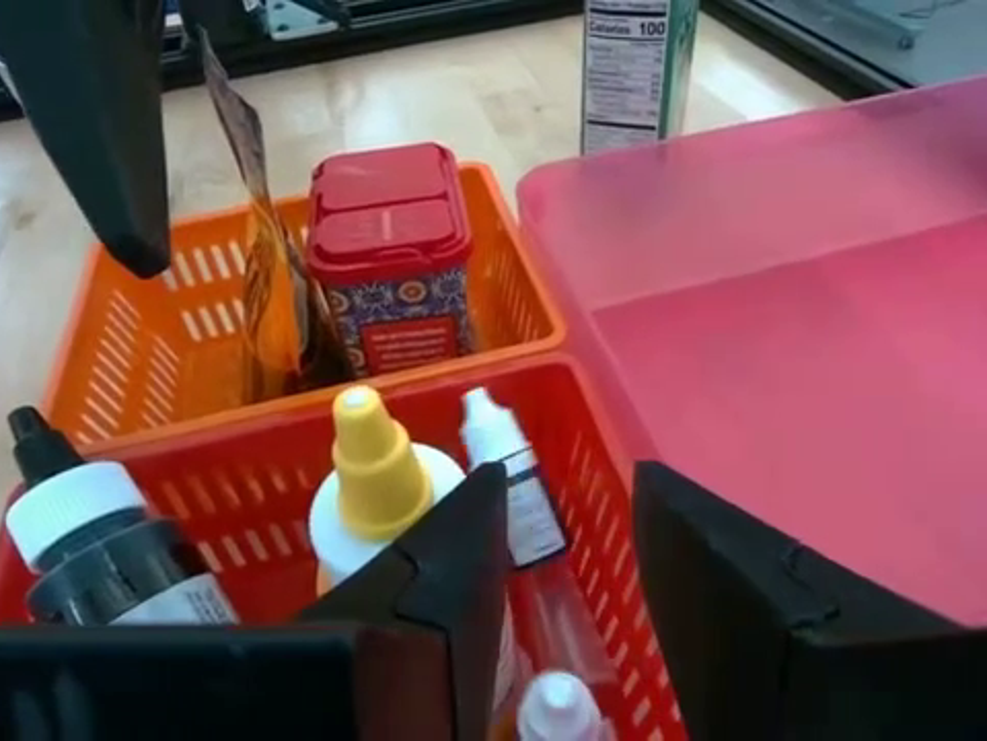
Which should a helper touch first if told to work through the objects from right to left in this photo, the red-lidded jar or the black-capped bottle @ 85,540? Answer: the red-lidded jar
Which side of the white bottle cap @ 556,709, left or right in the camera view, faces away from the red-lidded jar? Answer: right
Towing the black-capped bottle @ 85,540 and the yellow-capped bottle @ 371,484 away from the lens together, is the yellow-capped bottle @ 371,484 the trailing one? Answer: yes
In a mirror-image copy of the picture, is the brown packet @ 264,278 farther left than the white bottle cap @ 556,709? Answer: no
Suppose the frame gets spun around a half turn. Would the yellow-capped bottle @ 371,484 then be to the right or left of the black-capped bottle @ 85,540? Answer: left
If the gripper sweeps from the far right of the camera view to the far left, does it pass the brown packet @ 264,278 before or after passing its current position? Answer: after
